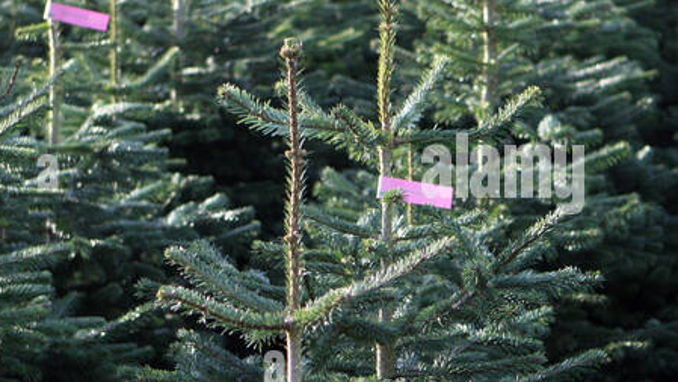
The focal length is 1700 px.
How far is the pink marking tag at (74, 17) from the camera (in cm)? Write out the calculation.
Edges: (46, 10), (110, 24)
Physical size ≈ 32.4 cm
Apparent size = √((110 − 46)² + (24 − 10)²) = 66 px
Distance = focal length × physical size / apparent size = 1700 × 32.4 / 66 = 834.5 cm
